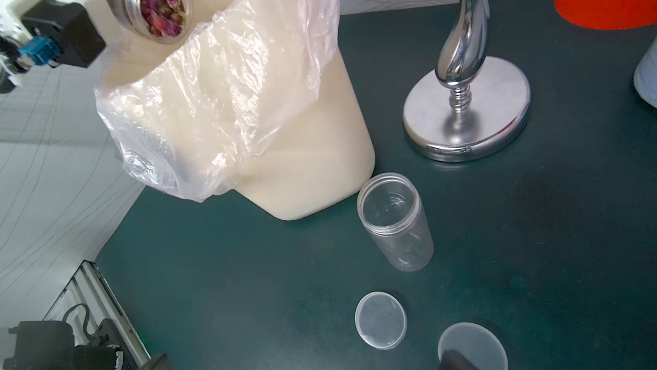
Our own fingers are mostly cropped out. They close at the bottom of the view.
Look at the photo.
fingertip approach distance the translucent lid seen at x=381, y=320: 163 millimetres
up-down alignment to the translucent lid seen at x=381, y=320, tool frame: Down 150 millimetres
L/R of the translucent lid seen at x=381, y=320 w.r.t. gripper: Right
